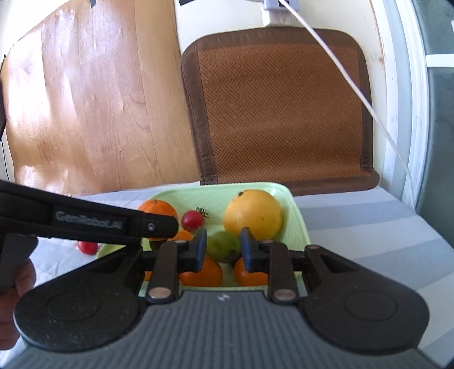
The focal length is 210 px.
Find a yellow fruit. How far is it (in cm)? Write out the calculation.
Position in the image: (254, 209)
Edge pixels: (226, 208), (282, 219)
Size in the image = sqrt((282 - 226)^2 + (219 - 208)^2) = 57 px
True size: about 5.8 cm
Distance = focal length * true size / size in the image = 210 * 5.8 / 57 = 21.4 cm
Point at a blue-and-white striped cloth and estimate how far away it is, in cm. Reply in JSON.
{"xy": [368, 227], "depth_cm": 21.4}
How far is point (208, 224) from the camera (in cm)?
27.4
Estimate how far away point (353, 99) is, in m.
0.341
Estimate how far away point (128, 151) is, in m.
0.449
